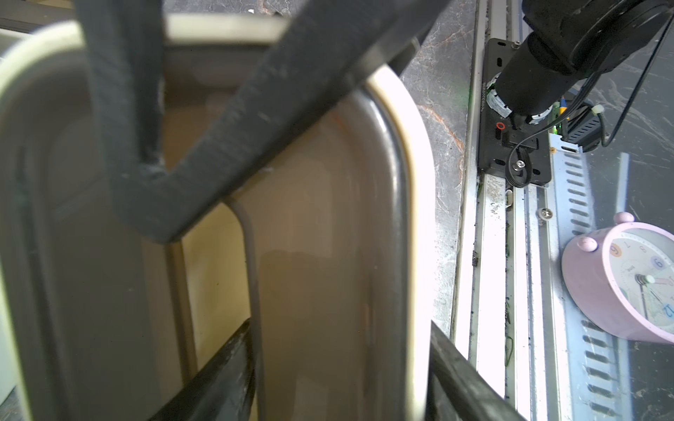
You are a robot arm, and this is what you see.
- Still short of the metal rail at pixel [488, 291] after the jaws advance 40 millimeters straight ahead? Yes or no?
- yes
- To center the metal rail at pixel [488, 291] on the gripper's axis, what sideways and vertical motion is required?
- right: 137 millimeters, down: 75 millimeters
